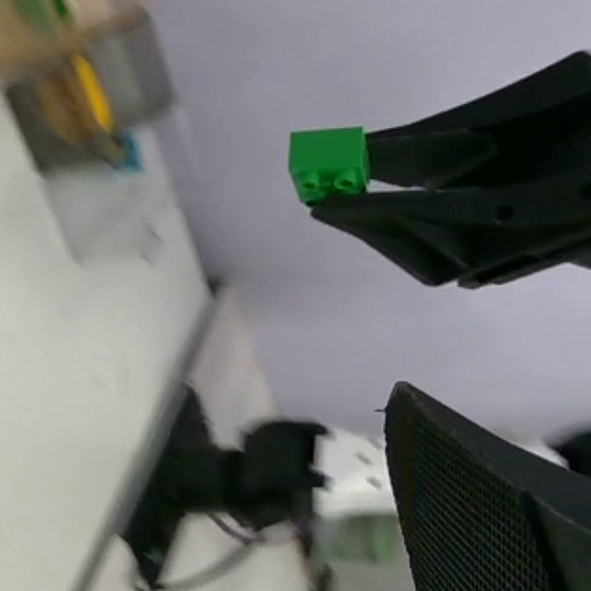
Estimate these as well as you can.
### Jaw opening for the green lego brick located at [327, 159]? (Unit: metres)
0.033

